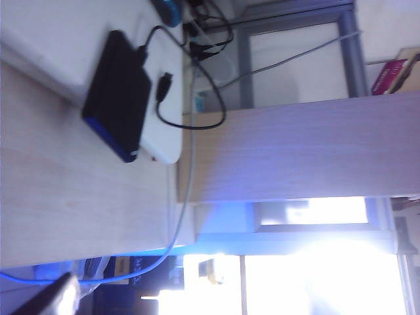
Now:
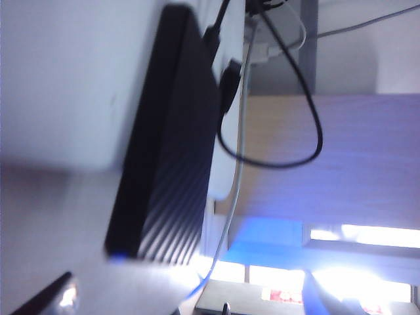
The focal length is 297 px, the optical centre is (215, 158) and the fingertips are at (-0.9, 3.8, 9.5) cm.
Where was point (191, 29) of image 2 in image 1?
[124, 41]
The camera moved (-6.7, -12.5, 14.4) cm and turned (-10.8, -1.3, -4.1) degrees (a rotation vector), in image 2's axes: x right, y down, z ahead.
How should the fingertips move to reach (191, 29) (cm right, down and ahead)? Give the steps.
Same point in image 1: (124, 41)
Lens distortion: small
With the camera's turn undone = (124, 41) rotated by (10.8, 1.3, 4.1) degrees = (134, -36)
Shift in y = -36 - 29 = -65 px
Pixels from centre = -36 - 158 = -194 px
Depth = (focal length * move down - pixels from centre * move ahead) / shift = (297 * (-12.5) - (-194) * 14.4) / (-65) = (-3712.5 - (-2793.6)) / (-65) = -918.9 / (-65) = 14.1 cm
Right of the camera = (x - centre x) * depth / focal length = (191 - 215) * 14.1 / 297 = -1.1 cm
Down from the camera = (y - centre y) * depth / focal length = (29 - 158) * 14.1 / 297 = -6.1 cm
From the fingertips = (right, down, depth) - fingertips = (-1.1, -6.1, 14.1) - (-0.9, 3.8, 9.5) = (-0.2, -9.9, 4.6) cm
If I closed now, would that point be between the fingertips? no
